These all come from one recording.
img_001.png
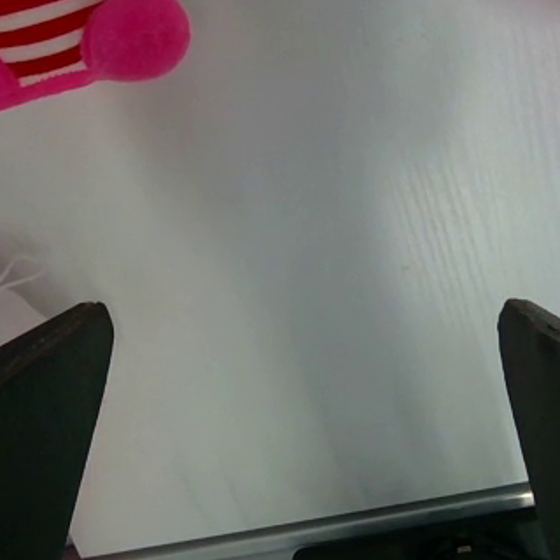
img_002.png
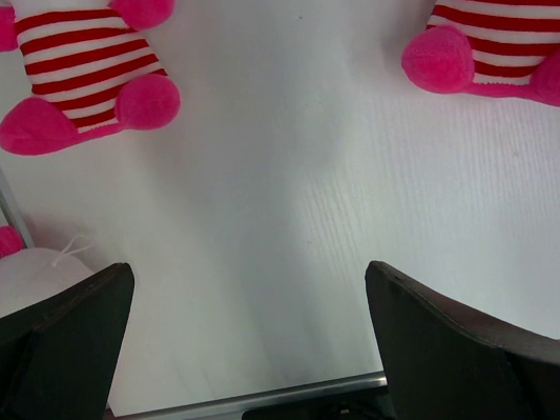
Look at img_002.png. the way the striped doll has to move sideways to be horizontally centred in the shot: right.
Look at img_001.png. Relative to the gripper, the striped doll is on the left.
